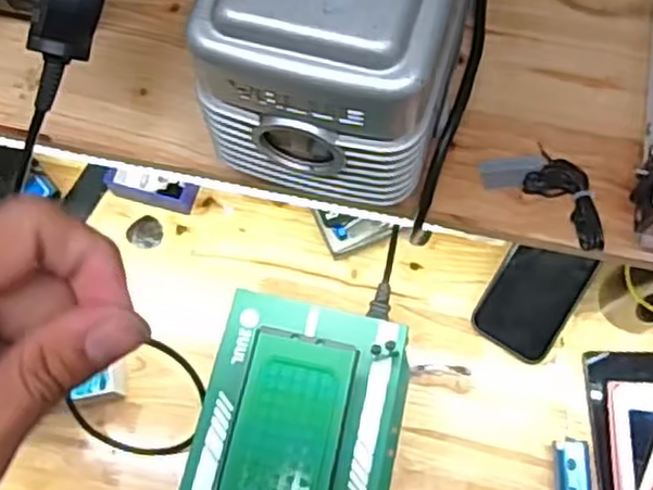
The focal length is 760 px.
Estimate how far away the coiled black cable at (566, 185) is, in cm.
44.5
